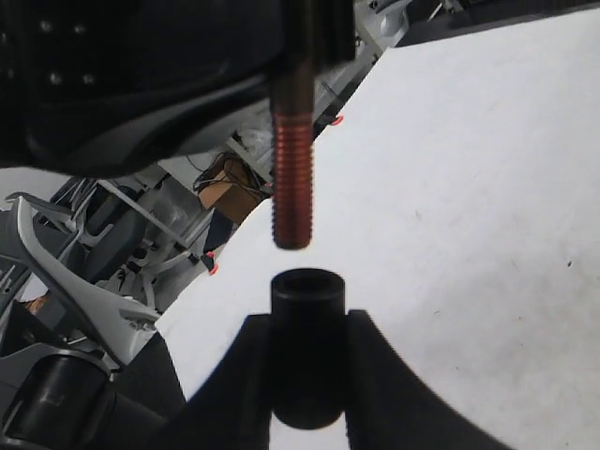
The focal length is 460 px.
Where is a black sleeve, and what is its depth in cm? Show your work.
Pixel: (307, 309)
Opposite edges: (307, 268), (307, 428)
Size in pixels = 428 - 268 = 160 px
Physical size ≈ 3.6 cm
Distance = focal length × physical size / size in pixels = 460 × 3.6 / 160 = 10.3 cm
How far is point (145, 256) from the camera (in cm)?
332.2
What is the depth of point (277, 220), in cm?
10.7
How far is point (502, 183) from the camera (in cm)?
42.5
